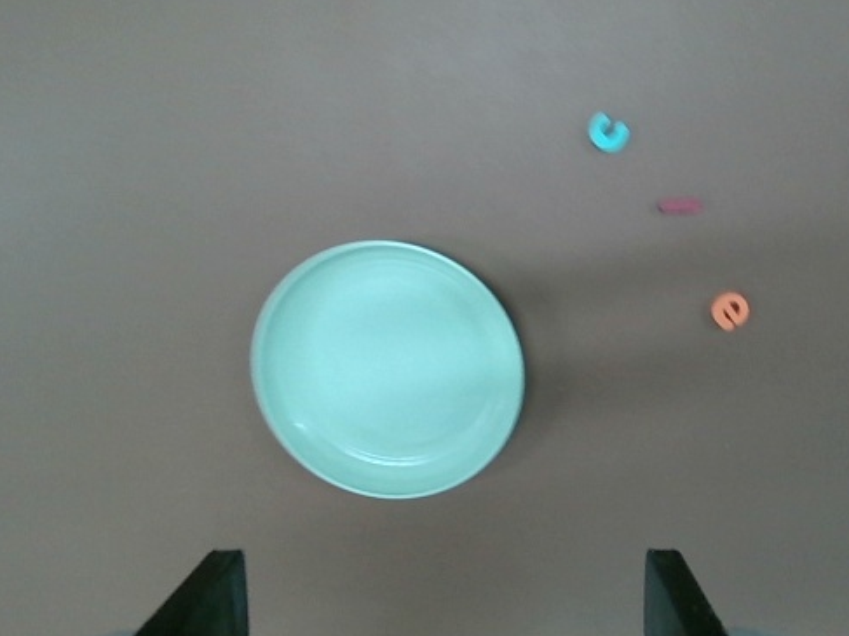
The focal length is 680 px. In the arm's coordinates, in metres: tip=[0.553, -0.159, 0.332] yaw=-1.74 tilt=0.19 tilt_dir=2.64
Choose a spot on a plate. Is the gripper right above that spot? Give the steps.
Plate: at (389, 358)
Going straight down, the gripper lands at: (504, 270)
Gap right in the picture ~ -0.086 m
Gap up in the picture ~ -0.064 m
Picture right, in the arm's axes = (cos(yaw), sin(yaw)) = (cos(-1.74), sin(-1.74)) = (-0.168, -0.986)
Picture up, in the arm's axes = (-sin(yaw), cos(yaw)) = (0.986, -0.168)
Move = gap right * picture right + gap up * picture up = -0.086 * (-0.168, -0.986) + (-0.064) * (0.986, -0.168) = (-0.049, 0.096) m
New position = tip + move = (0.553, -0.159) + (-0.049, 0.096) = (0.504, -0.063) m
Distance to move = sqrt((-0.049)**2 + 0.096**2) = 0.108 m
Lined up (within 0.02 m)? 0.108 >= 0.02, so no
